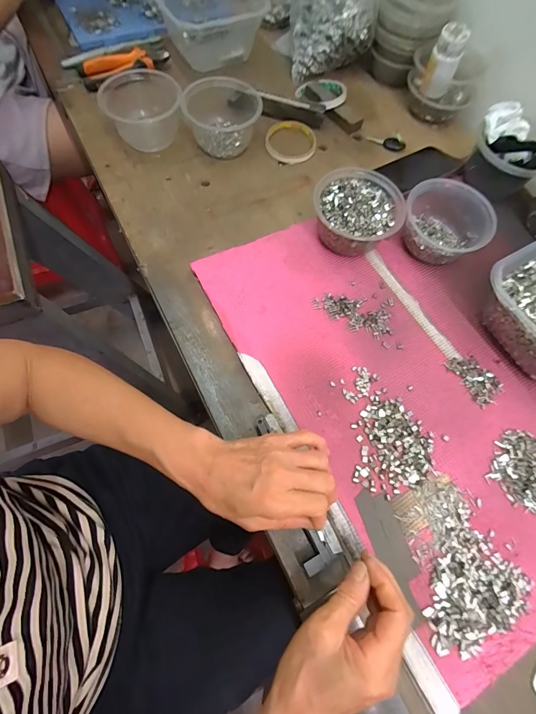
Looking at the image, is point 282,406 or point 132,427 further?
point 282,406

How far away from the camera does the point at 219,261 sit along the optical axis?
457mm

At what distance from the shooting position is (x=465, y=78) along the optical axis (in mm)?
543

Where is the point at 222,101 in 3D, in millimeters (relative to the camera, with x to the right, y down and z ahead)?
(-72, -406, 549)

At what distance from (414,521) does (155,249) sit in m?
0.45

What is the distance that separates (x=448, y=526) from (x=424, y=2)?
2.444ft

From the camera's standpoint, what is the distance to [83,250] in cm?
77.8

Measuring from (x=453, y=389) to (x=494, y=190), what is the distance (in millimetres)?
329

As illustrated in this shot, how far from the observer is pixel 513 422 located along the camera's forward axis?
398 mm

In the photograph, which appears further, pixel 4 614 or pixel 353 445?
pixel 353 445

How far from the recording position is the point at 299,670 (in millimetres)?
246

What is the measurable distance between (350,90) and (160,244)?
1.503 ft

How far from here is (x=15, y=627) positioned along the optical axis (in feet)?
0.80

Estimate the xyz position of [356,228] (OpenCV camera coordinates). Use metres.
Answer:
(0.109, -0.158, 0.427)

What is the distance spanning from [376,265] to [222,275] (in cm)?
20.8

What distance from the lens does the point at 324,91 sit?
23.67 inches

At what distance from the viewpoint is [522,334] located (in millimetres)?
389

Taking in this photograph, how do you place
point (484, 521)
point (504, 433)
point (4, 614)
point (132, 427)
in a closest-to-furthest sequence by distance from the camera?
point (4, 614) < point (132, 427) < point (484, 521) < point (504, 433)

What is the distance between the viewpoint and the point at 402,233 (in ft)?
1.54

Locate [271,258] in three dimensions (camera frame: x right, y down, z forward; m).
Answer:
(0.004, -0.132, 0.464)

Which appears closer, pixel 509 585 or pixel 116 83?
pixel 509 585

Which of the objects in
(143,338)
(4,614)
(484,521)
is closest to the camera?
(4,614)

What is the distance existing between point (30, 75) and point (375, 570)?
1.23 meters
